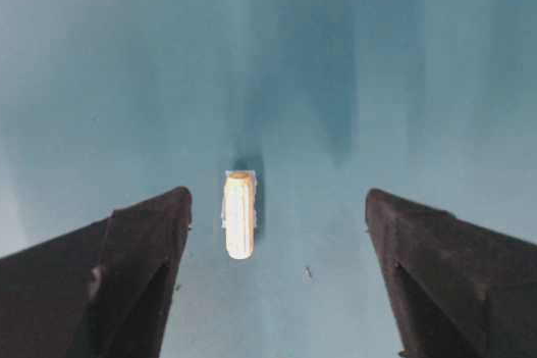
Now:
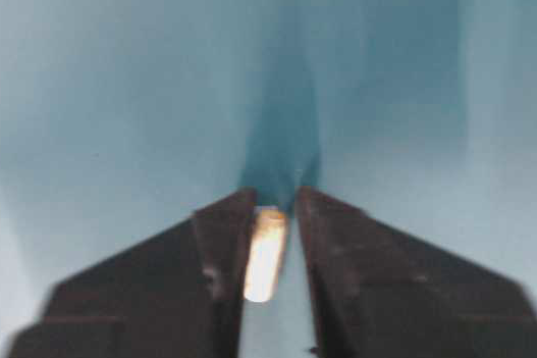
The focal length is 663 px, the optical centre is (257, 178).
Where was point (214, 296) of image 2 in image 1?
on the gripper
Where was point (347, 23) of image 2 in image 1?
[313, 12]
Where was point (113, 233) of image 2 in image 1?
[104, 198]
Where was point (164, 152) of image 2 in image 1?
[152, 124]
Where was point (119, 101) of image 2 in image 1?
[113, 77]
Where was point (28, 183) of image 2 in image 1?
[29, 150]
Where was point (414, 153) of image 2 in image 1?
[371, 128]
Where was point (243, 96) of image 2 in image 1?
[221, 75]
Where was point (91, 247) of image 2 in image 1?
[84, 211]
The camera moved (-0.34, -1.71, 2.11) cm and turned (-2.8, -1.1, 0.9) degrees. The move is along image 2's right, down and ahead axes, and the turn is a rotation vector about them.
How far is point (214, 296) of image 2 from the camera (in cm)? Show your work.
In image 1: it moves with the camera, so can't triangulate
Estimated depth: about 9.2 cm
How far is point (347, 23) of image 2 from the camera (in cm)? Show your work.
In image 1: (313, 12)
Lens distortion: small
Corrected for the turn = (313, 12) rotated by (2.8, 1.1, -0.9) degrees = (324, -24)
Parallax in y = -24 - 23 = -47 px
Pixels from centre = -24 - 178 = -202 px
Depth = (focal length * move down - pixels from centre * move ahead) / parallax = (663 * (-1.71) - (-202) * 2.11) / (-47) = (-1133.73 - (-426.22)) / (-47) = -707.51 / (-47) = 15.1 cm
